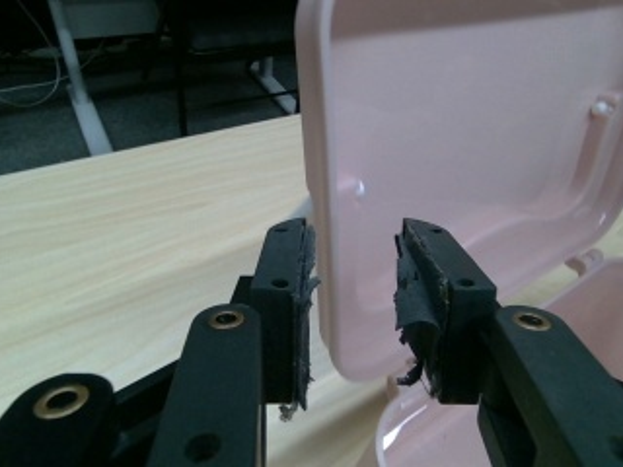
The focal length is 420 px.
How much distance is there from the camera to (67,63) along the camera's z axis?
1.444m

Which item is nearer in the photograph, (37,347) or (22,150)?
(37,347)

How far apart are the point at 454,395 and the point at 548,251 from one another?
177 mm

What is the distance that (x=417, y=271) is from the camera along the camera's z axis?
0.089 meters

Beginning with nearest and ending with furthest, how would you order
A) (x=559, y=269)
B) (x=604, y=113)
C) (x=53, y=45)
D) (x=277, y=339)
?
1. (x=277, y=339)
2. (x=604, y=113)
3. (x=559, y=269)
4. (x=53, y=45)

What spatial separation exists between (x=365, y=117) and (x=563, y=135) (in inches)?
5.11

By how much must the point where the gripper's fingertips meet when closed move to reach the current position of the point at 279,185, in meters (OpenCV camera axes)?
(-0.046, -0.053, 0.347)

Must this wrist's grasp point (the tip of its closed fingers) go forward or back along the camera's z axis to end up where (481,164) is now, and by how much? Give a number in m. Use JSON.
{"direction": "forward", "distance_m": 0.085}

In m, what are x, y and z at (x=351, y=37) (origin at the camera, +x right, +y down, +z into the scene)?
(0.013, -0.064, 0.139)

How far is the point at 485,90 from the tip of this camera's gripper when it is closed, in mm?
112

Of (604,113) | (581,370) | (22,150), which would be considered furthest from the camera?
(22,150)

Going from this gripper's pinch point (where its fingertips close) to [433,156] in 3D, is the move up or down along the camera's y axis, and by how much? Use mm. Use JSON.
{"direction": "up", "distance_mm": 35}

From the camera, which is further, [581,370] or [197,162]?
[197,162]

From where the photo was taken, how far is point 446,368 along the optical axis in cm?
7.7

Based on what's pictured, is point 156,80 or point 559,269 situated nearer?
point 559,269

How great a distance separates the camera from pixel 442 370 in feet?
0.253

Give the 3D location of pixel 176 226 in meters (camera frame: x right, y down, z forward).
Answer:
(-0.126, -0.006, 0.397)

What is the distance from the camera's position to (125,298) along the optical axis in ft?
1.104

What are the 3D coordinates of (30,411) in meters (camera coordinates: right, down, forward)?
(-0.036, 0.023, 0.055)

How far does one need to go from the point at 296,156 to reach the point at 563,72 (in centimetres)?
33.0

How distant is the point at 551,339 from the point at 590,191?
21.6cm

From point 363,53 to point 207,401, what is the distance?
126mm

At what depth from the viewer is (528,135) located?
0.205 metres

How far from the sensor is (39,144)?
142.6cm

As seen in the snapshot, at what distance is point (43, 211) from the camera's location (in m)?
0.390

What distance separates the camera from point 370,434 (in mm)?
288
